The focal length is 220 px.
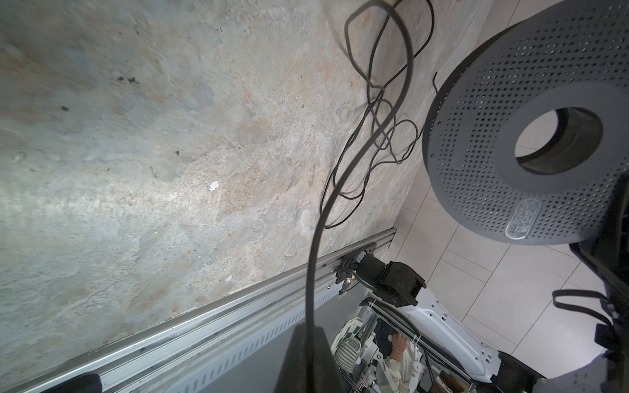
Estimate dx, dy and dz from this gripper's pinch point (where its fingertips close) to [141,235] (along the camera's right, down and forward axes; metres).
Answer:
(-0.118, -0.033, 0.067)

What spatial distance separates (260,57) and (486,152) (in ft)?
0.725

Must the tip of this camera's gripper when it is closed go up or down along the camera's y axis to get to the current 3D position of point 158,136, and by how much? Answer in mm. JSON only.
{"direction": "up", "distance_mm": 95}

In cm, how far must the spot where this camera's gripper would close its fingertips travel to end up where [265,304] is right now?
25.2

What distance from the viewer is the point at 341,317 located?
0.710 meters

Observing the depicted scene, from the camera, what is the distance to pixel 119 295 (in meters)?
0.166

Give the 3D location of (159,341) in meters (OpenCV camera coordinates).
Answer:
(-0.138, 0.118, 0.211)

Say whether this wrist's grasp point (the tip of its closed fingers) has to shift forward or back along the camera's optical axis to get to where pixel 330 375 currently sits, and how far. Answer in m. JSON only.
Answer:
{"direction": "back", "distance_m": 0.030}

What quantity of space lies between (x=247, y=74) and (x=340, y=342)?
0.891 meters

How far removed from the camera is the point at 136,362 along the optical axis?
0.199m

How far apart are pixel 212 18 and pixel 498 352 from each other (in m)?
0.679

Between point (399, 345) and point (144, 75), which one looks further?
point (399, 345)

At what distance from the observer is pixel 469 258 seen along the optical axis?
0.703 meters

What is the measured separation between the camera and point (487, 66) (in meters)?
0.180

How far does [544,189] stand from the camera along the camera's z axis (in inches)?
8.66

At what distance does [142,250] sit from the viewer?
0.542ft

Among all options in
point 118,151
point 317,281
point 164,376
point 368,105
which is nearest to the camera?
point 118,151

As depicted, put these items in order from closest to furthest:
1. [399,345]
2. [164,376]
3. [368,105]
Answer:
[164,376] < [368,105] < [399,345]

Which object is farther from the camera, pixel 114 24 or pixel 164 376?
pixel 164 376

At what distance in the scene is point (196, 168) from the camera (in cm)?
17.0

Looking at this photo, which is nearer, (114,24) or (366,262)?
(114,24)

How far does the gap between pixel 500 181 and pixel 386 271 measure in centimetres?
33.7

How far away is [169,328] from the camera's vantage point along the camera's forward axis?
21.2cm

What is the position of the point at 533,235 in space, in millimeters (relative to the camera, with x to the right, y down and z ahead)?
(255, 27, 243)

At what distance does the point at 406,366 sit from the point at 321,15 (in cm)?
167.7

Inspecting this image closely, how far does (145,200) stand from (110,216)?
0.021m

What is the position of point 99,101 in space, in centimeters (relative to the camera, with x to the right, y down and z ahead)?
(-10.9, -5.5, 11.7)
